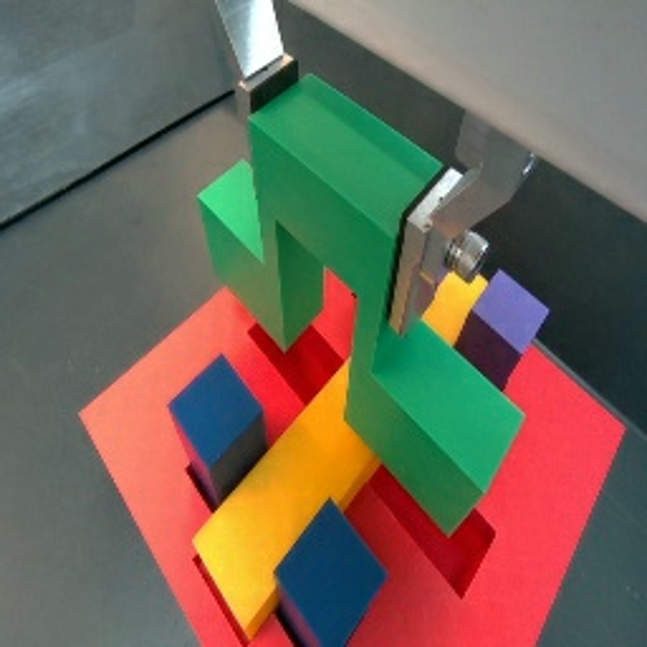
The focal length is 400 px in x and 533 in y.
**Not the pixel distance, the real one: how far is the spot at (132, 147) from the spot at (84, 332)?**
17.5 centimeters

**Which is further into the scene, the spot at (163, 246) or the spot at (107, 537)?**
the spot at (163, 246)

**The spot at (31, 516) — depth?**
24.8 centimeters

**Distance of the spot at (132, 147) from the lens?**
41.0 centimeters

